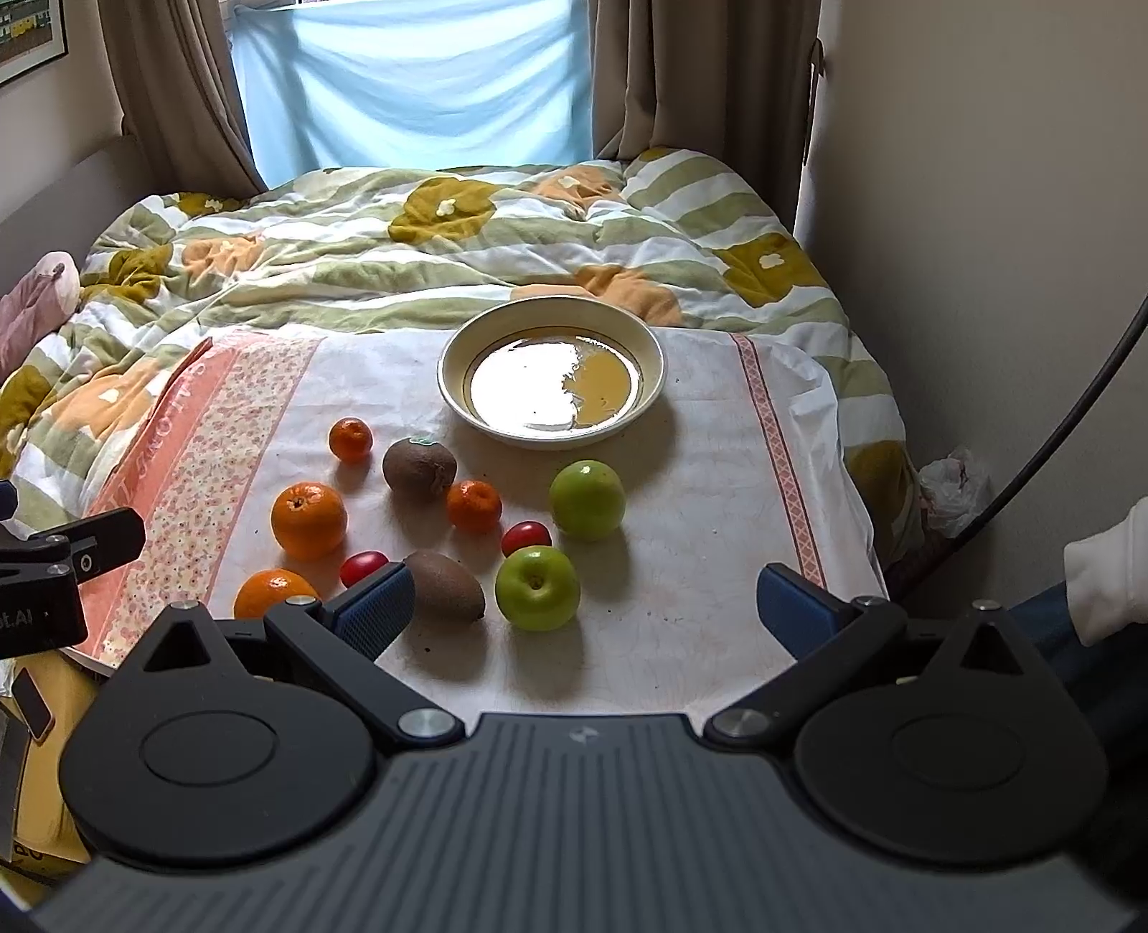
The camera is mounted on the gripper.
If the camera photo were rotated 360 degrees, which side of the orange located at (308,516) would the green apple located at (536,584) appear on: right or left? right
Going left to right through the image, is the orange located at (308,516) the first of the green apple and the orange located at (308,516) you would count? yes
